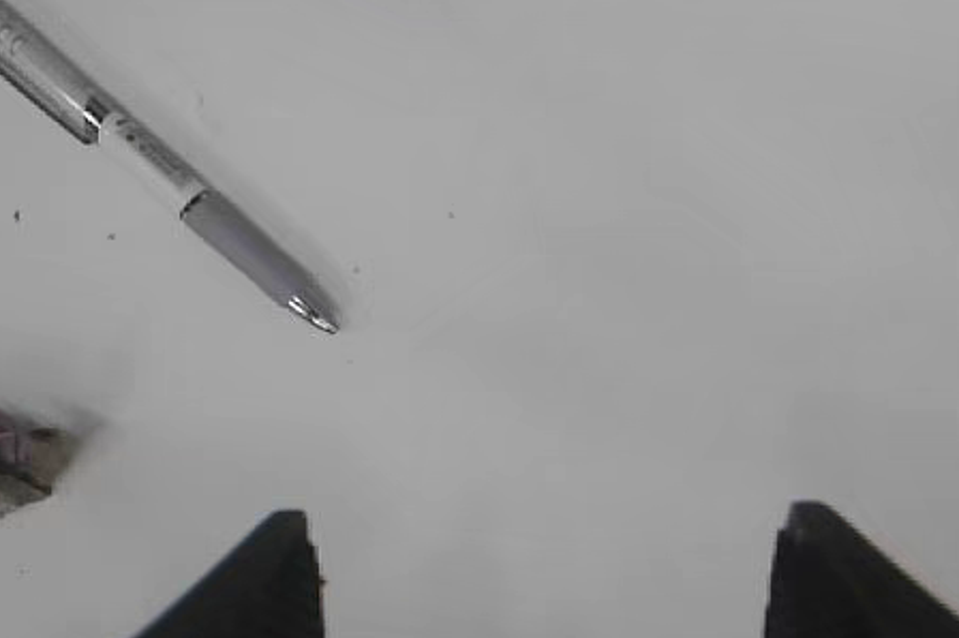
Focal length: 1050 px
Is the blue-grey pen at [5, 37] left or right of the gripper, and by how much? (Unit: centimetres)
left 14.9
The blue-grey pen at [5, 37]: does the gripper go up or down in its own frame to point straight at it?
up
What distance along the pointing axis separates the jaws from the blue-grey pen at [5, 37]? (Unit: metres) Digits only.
0.214
